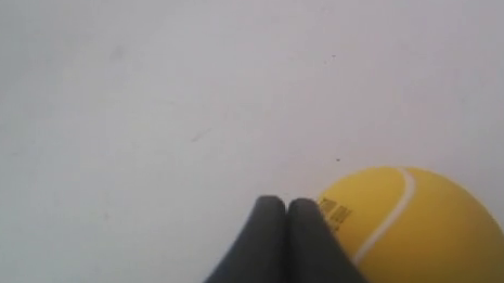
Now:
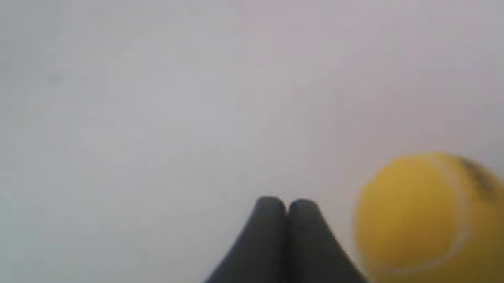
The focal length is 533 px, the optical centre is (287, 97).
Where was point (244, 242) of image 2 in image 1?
on the gripper
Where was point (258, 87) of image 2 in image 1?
[361, 36]
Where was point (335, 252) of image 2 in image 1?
on the gripper
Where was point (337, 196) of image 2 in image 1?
[473, 166]
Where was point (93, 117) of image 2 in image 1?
[169, 80]
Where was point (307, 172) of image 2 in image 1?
[431, 138]
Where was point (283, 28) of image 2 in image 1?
out of view
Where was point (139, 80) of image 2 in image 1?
[218, 34]
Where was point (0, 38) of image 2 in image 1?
out of view
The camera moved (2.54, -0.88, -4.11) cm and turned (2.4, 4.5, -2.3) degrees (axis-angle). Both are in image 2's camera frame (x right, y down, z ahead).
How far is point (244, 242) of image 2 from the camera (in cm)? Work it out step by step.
Match in image 1: it moves with the camera, so can't triangulate
Depth ≈ 9.4 cm
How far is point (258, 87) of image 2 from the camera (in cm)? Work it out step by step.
Match in image 1: (361, 36)
Lens distortion: small
Without the rotation = (361, 36) rotated by (-2.4, -4.5, 2.3) degrees = (320, 61)
Parallax in x = 320 - 258 = 62 px
Pixels from centre = 320 - 287 = 33 px
Depth = (focal length * move right - pixels from centre * move ahead) / parallax = (533 * 2.54 - 33 * (-4.11)) / 62 = (1353.82 - (-135.63)) / 62 = 1489.45 / 62 = 24.0 cm
